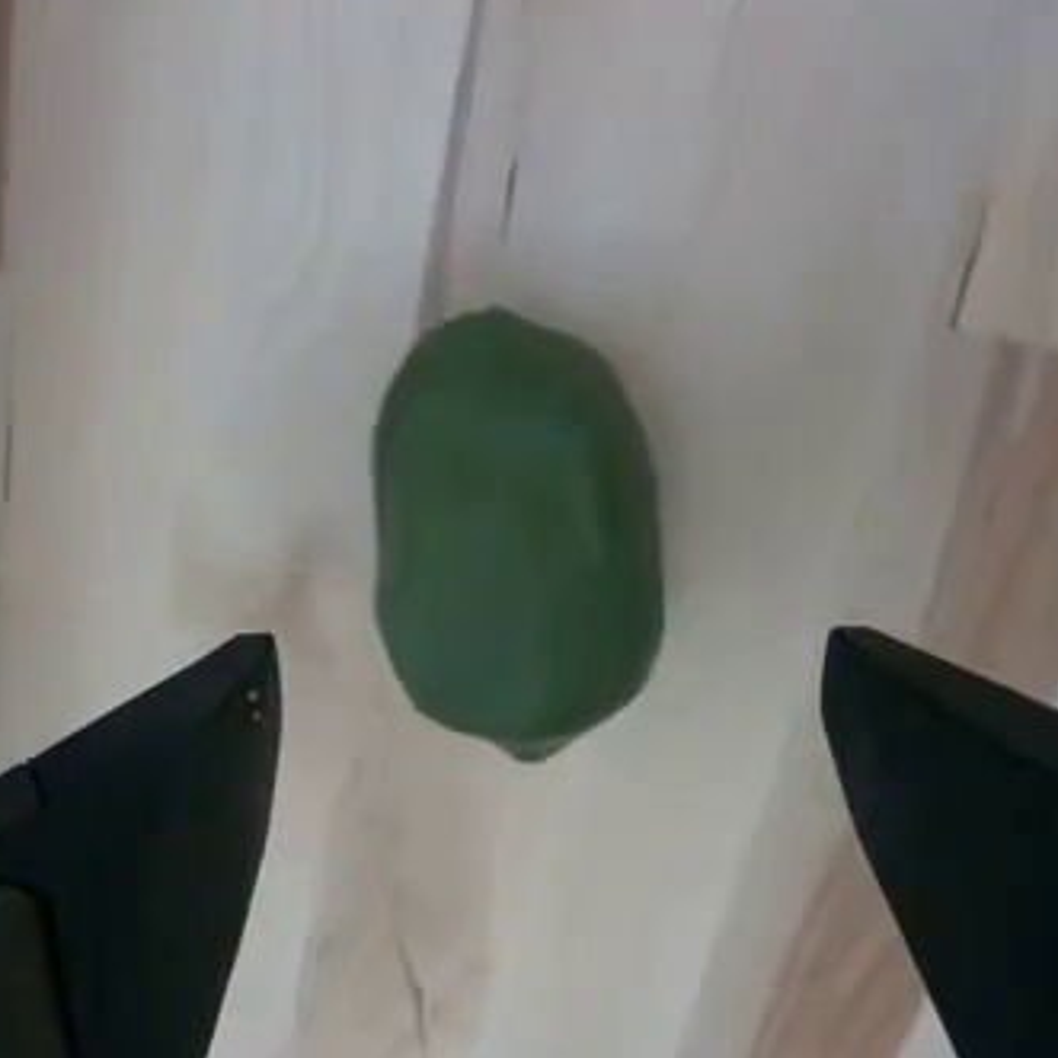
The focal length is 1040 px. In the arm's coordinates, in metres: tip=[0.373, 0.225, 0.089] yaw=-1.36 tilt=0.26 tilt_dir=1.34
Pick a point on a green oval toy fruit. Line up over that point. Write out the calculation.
Green oval toy fruit: pixel (516, 532)
Where the gripper would land: (601, 551)
Offset right in the image ≈ -0.013 m
Offset up in the image ≈ 0.004 m
Image right, in the arm's axes = (cos(yaw), sin(yaw)) = (cos(-1.36), sin(-1.36)) = (0.209, -0.978)
Image up, in the arm's axes = (-sin(yaw), cos(yaw)) = (0.978, 0.209)
Move = offset right * image right + offset up * image up = -0.013 * (0.209, -0.978) + 0.004 * (0.978, 0.209) = (0.001, 0.014) m
New position = tip + move = (0.373, 0.225) + (0.001, 0.014) = (0.374, 0.239) m
Length of the move = sqrt(0.001^2 + 0.014^2) = 0.014 m
Lined up to begin with (within 0.02 m)? 0.014 < 0.02, so yes
